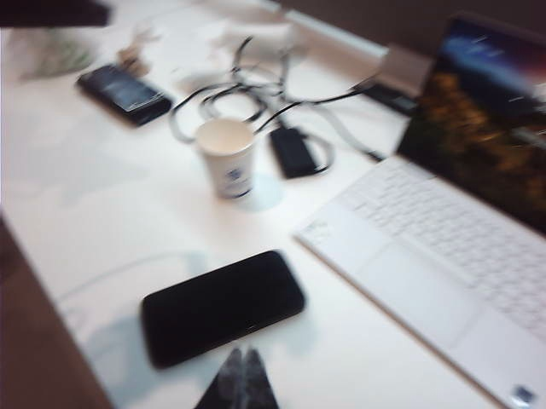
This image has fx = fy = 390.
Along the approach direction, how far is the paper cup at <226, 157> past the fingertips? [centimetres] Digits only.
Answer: 33.8
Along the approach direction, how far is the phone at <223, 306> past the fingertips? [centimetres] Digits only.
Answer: 22.1
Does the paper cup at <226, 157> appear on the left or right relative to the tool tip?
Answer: left
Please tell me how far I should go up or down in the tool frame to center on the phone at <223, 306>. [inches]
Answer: down: 8.5
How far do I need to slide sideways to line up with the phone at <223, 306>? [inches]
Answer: left: 2.1
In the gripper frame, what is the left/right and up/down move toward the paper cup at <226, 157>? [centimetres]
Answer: left: 5.7 and down: 10.3
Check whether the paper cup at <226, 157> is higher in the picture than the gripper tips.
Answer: yes
